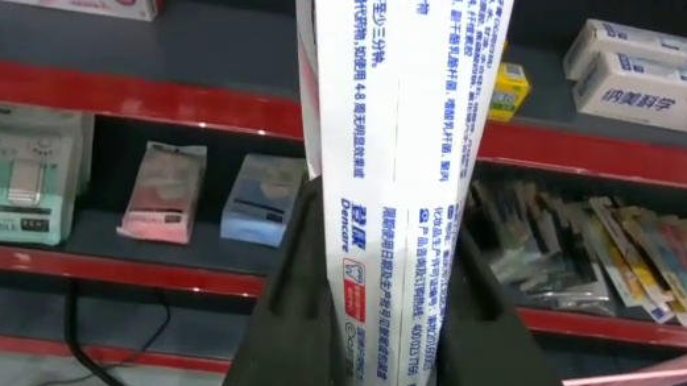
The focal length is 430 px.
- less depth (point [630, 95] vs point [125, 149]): point [630, 95]
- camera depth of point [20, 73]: 17 inches
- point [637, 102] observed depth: 18 inches
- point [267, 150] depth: 36 inches
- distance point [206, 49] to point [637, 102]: 17 inches
